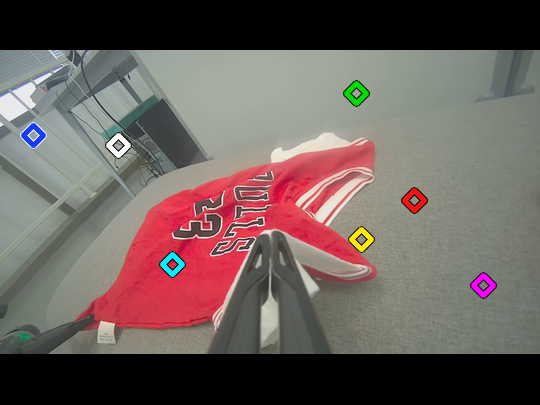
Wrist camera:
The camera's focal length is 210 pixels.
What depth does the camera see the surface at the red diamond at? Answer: About 8.7 in.
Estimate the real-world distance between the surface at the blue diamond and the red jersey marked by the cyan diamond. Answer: About 81.0 in.
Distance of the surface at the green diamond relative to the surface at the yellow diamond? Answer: About 20.9 in.
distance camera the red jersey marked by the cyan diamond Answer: About 12.2 in.
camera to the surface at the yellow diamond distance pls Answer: About 8.5 in.
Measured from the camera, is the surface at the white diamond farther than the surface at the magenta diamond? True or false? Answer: True.
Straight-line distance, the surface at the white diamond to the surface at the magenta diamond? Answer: About 84.6 in.
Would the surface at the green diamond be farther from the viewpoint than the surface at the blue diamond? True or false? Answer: False.
